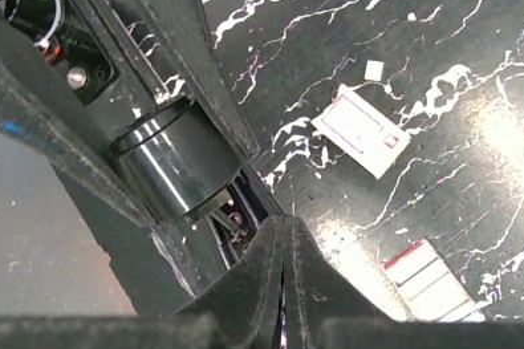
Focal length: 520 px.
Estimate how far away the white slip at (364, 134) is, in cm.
40.1
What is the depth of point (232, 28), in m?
0.444
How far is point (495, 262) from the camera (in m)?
0.374
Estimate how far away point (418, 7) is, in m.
0.399
